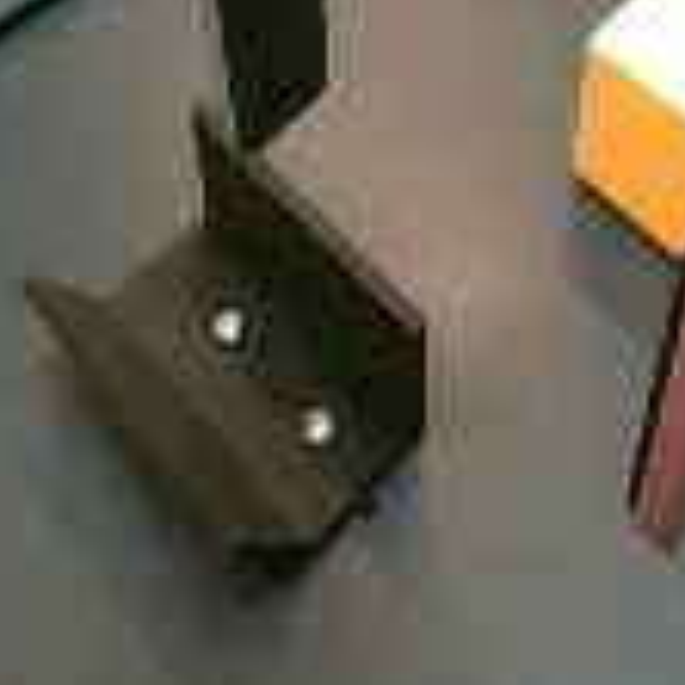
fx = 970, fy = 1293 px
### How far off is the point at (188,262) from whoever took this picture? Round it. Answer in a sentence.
The distance between the lens and the point at (188,262) is 16 inches.

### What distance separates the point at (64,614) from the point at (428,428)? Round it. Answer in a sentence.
From the point at (64,614) to the point at (428,428) it is 5 inches.

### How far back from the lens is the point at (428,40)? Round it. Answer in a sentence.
The picture puts the point at (428,40) at a depth of 19 inches.

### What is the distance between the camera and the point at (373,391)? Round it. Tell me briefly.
The point at (373,391) sits 14 inches from the camera.

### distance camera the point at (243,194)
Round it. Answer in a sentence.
Along the camera's viewing axis, the point at (243,194) is 15 inches out.

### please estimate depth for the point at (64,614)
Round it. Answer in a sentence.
From the lens, the point at (64,614) is about 13 inches away.

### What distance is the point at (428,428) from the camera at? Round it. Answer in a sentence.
The camera is separated from the point at (428,428) by 14 inches.

